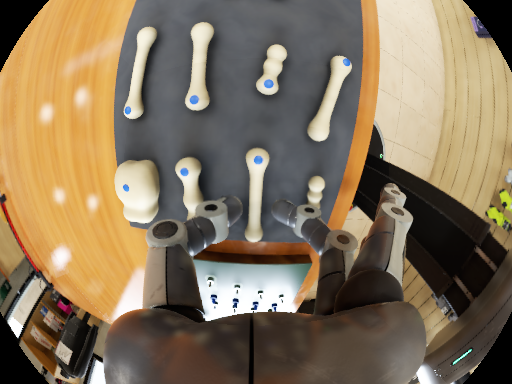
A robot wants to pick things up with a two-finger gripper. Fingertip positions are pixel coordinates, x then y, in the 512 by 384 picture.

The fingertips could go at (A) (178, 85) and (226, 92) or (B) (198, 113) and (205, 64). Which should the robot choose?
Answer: A

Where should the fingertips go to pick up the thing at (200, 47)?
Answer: [[183, 68], [219, 64]]

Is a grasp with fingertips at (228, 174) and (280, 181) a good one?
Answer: Yes

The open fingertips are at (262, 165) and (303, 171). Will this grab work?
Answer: No

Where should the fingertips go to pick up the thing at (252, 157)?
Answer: [[239, 195], [271, 195]]

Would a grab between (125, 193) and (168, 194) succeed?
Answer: Yes

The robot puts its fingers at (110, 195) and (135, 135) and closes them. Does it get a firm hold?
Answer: No

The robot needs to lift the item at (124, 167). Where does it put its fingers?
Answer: [[122, 156], [166, 214]]

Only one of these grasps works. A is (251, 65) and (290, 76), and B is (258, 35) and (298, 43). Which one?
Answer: A

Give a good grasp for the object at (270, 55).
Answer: [[250, 66], [291, 76]]

